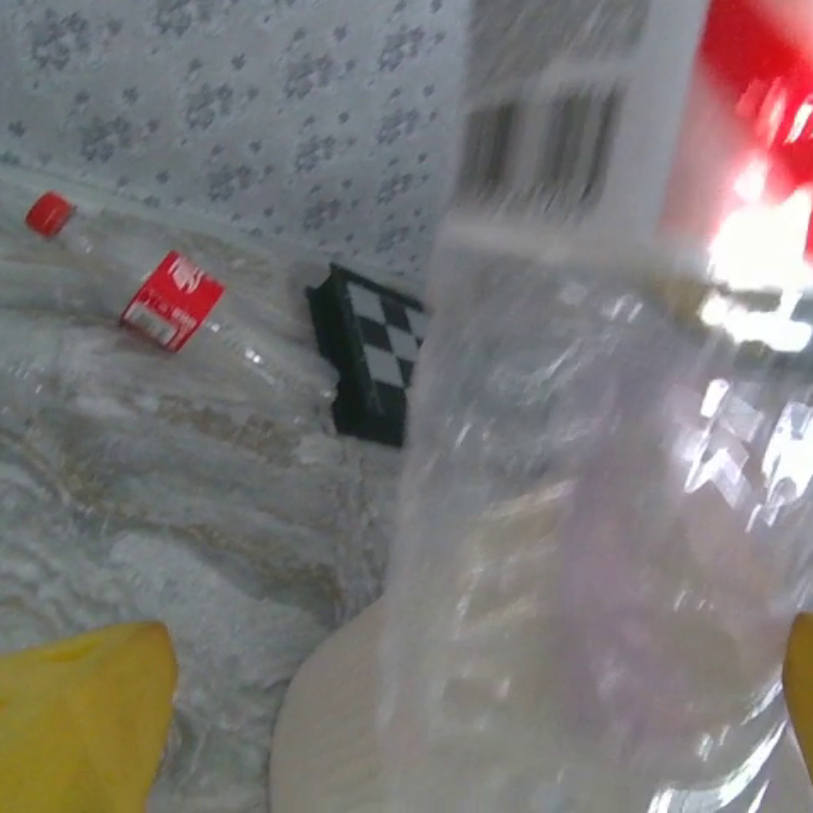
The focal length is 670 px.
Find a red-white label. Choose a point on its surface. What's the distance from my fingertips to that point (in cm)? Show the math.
Where the fingertips would meet: at (473, 657), depth ≈ 9.3 cm
Red-white label: at (178, 295), depth ≈ 46.7 cm
Ahead = object depth - fingertip depth = 46.7 - 9.3 = 37.4 cm
Right of the fingertips ≈ -20.3 cm
Down from the fingertips ≈ -11.4 cm
Straight-line distance = sqrt(ahead^2 + right^2 + down^2) = sqrt(37.4^2 + (-20.3)^2 + (-11.4)^2) = 44.1 cm
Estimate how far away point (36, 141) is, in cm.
51.2
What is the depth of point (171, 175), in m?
0.594
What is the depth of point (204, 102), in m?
0.548
